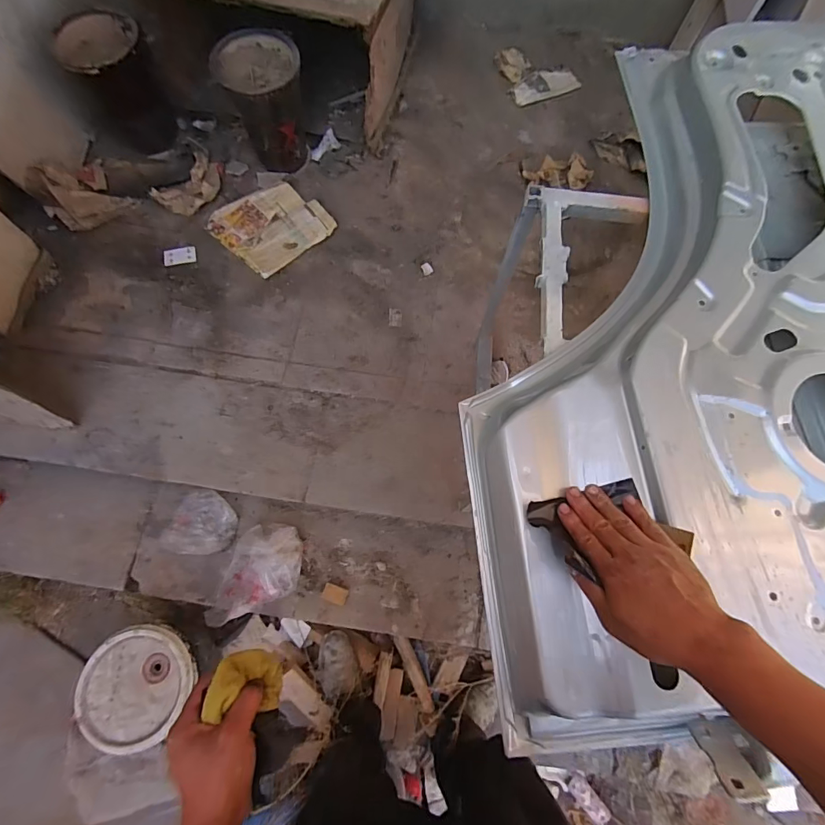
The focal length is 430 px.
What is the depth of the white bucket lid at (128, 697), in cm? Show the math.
Edges: (135, 625), (135, 754)
Real span ≈ 31.5 cm
Span in pixels = 754 − 625 = 129 px
Depth = focal length × real span ÷ span in pixels = 430 × 31.5 ÷ 129 = 105.0 cm
